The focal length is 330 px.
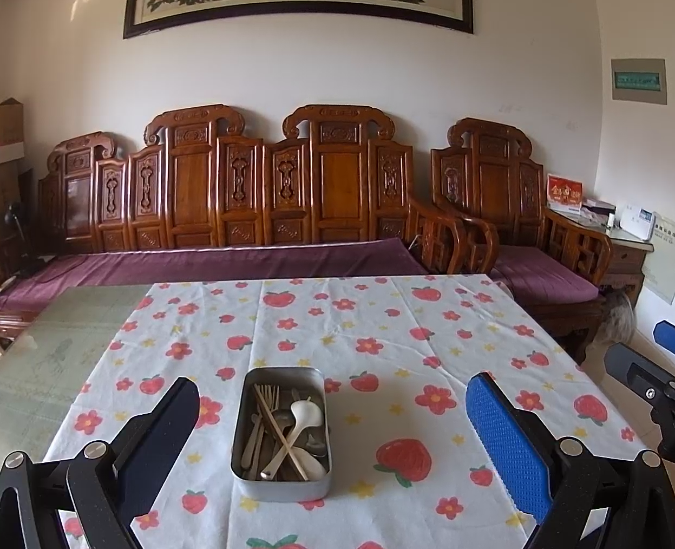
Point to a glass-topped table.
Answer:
[37, 376]

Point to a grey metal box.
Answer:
(282,484)

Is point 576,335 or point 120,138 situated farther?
point 120,138

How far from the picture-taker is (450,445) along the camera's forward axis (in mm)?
426

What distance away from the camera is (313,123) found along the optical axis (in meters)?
1.437

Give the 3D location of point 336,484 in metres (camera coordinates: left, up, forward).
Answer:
(0.000, -0.273, 0.373)

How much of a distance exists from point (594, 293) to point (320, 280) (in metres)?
1.152

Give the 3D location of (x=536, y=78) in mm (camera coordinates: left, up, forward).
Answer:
(-1157, 1147, 1433)

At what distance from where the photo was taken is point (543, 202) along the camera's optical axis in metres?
1.605

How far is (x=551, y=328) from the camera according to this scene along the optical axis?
1132 mm

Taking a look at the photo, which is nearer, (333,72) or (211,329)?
(211,329)

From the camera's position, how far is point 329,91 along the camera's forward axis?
1425mm

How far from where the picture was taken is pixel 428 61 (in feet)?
4.560

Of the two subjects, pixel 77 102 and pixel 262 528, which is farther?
pixel 77 102

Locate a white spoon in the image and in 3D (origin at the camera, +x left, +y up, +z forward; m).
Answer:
(303, 418), at (0.048, -0.204, 0.441)

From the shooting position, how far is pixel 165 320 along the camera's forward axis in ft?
2.327

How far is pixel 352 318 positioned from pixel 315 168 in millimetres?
954

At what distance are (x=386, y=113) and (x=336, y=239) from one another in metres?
0.674

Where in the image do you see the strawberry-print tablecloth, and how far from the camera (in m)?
[387,328], 0.718 m

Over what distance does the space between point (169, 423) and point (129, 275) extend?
1355mm

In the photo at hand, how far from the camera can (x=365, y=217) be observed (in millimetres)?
1549
